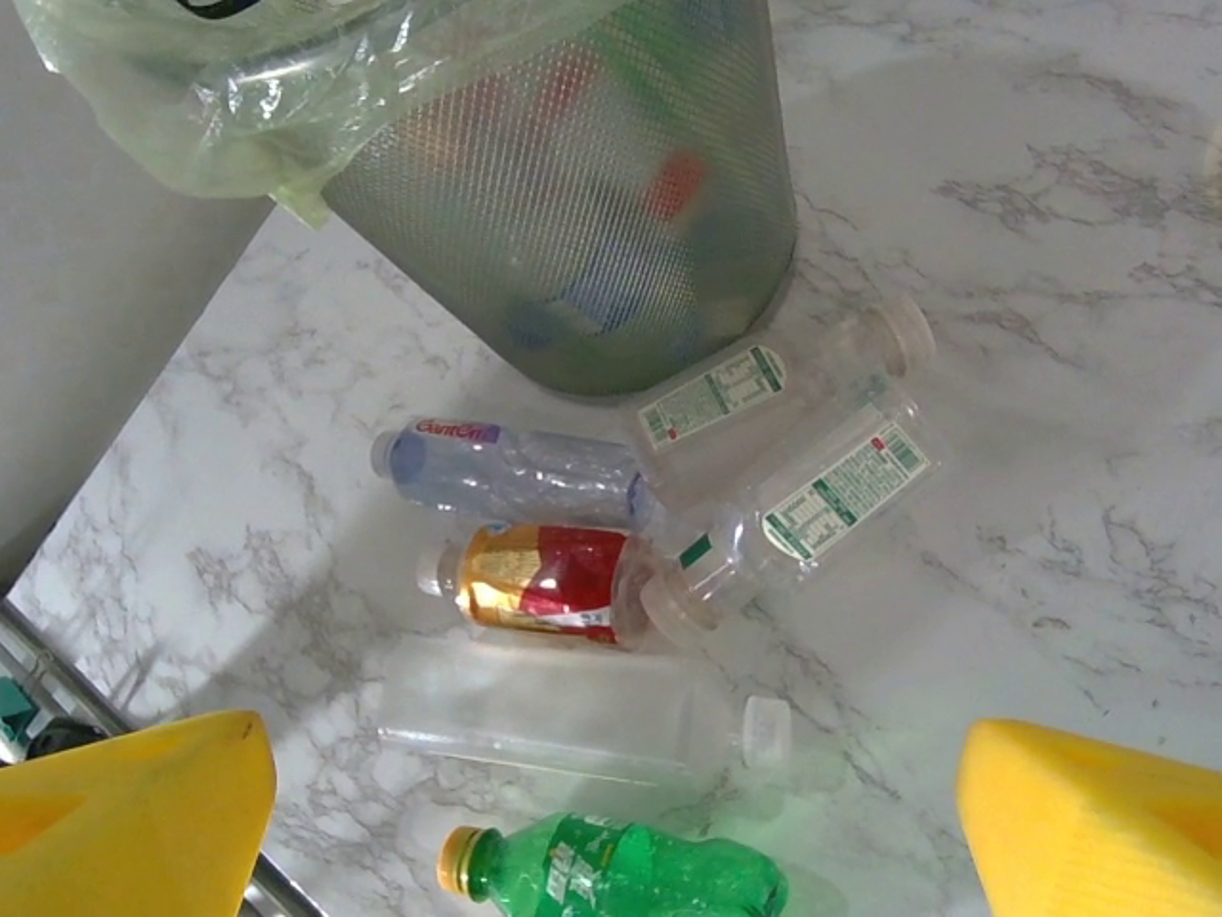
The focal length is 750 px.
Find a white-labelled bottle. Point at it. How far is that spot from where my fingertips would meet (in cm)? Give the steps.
Where the fingertips would meet: pixel (615, 754), depth ≈ 9.3 cm
White-labelled bottle: pixel (697, 428), depth ≈ 37.9 cm
Ahead = object depth − fingertip depth = 37.9 − 9.3 = 28.6 cm
Right of the fingertips ≈ 4.3 cm
Down from the fingertips ≈ -5.4 cm
Total distance = √(ahead² + right² + down²) = √(28.6² + 4.3² + (-5.4)²) = 29.4 cm
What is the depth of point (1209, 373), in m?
0.358
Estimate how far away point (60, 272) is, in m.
0.628
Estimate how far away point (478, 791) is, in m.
0.408
